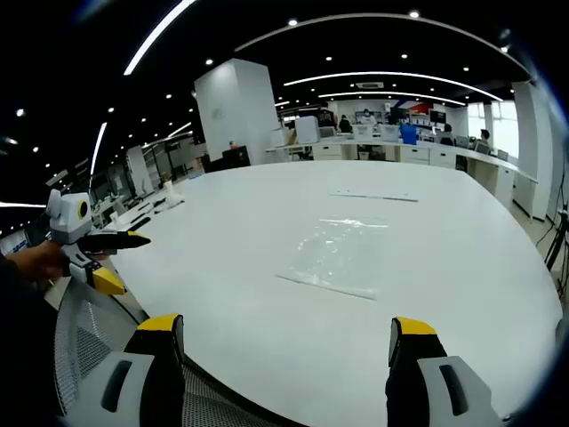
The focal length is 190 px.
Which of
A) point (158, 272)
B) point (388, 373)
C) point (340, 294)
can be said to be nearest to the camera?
point (388, 373)

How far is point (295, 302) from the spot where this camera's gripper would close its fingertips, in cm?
14.5

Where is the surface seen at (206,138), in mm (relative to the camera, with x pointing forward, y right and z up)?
(2757, -1354, 1535)

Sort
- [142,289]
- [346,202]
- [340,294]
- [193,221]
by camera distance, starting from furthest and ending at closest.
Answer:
[193,221], [346,202], [142,289], [340,294]

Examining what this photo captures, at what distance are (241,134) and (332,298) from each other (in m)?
2.794

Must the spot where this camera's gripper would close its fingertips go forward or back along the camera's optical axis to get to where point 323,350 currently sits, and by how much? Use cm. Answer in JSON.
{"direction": "forward", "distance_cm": 5.9}

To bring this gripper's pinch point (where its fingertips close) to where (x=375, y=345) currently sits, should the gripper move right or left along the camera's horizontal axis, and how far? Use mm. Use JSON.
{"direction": "right", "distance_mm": 97}

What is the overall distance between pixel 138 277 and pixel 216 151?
2.907 meters

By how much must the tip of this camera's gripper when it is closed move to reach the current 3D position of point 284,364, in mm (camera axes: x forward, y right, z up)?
(49, -12, -104)

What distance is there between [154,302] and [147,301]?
0.085ft

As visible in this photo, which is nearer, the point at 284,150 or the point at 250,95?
the point at 250,95

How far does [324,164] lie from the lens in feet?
3.554

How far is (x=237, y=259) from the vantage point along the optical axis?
37.8 centimetres

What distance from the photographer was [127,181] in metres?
3.858

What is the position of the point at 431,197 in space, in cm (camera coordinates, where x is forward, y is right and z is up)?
(47.7, 48.4, 9.8)

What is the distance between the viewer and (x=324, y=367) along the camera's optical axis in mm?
165

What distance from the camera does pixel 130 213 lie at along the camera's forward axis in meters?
1.029

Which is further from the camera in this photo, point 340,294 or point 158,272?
point 158,272

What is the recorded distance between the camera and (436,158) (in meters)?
1.654

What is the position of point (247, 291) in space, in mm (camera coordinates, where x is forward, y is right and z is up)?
(295, -63, -106)

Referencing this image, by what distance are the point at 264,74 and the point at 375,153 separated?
3.142 m

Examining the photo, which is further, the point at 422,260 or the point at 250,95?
the point at 250,95

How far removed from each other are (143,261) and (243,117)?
2.583 metres

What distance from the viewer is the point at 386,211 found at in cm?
45.1

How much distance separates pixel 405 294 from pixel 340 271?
117 millimetres

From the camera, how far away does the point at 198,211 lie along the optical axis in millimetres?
708

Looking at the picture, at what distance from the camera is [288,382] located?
6.09 inches
